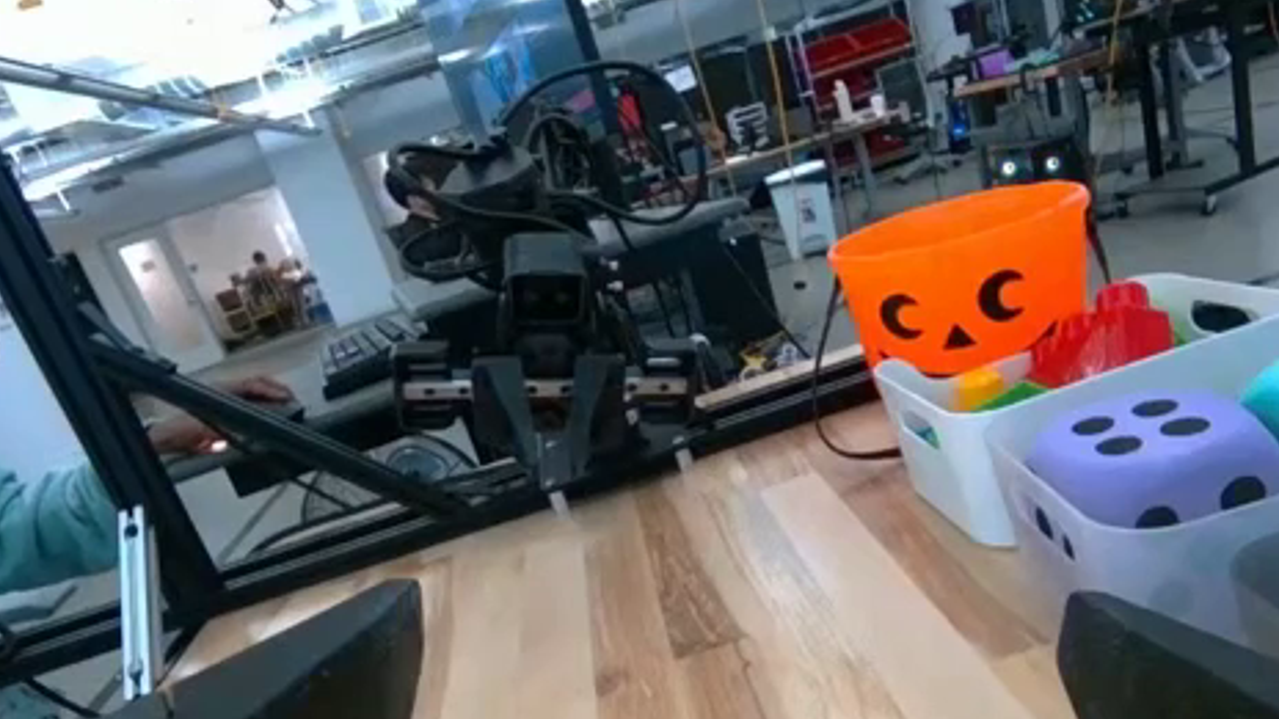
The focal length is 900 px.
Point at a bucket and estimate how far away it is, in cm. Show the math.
Location: (957, 271)
Edges: (851, 315), (1085, 248)
Span in the image = sqrt((1085 - 851)^2 + (315 - 248)^2) = 243 px
Actual span: about 15.5 cm
Depth = focal length * actual span / span in the image = 900 * 15.5 / 243 = 57.4 cm
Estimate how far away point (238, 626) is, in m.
0.703
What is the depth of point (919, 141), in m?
4.656
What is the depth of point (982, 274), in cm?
56.8
